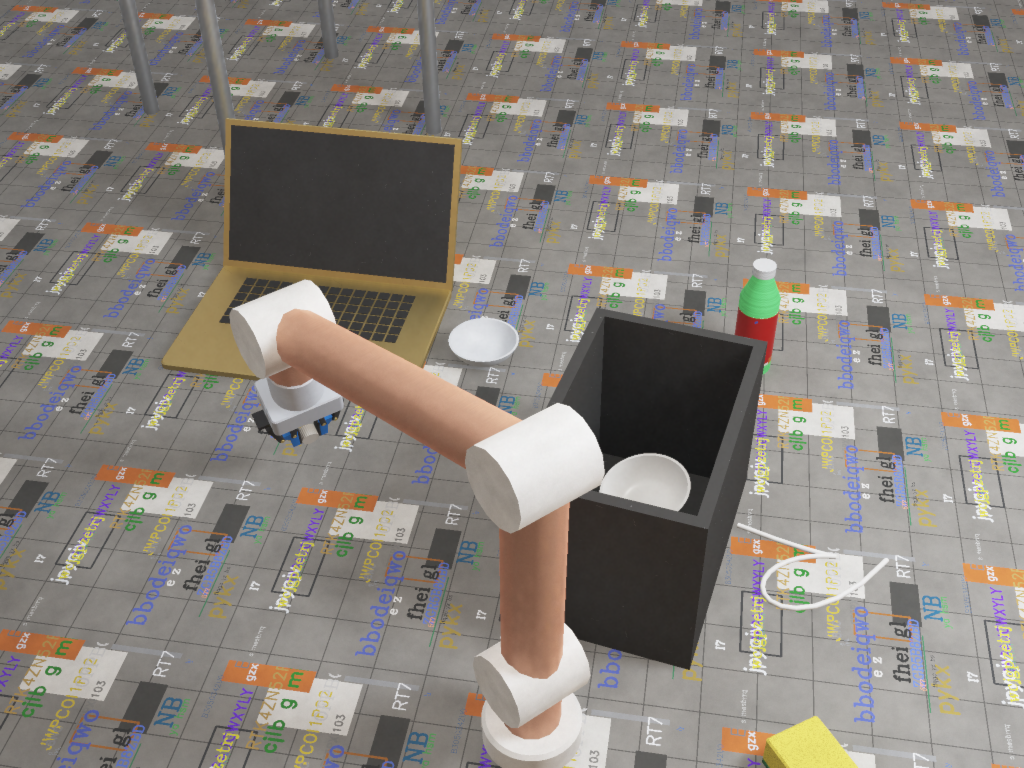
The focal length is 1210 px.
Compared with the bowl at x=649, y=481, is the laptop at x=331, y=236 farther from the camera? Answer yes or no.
Yes.
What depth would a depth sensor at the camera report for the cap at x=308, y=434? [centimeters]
Approx. 145 centimeters.
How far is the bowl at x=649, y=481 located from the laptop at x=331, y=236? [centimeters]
Approx. 68 centimeters.
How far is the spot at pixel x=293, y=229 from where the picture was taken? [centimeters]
Approx. 182 centimeters.
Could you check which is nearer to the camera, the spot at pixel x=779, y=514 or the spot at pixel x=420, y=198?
The spot at pixel x=779, y=514.
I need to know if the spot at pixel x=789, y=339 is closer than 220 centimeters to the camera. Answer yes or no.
Yes.
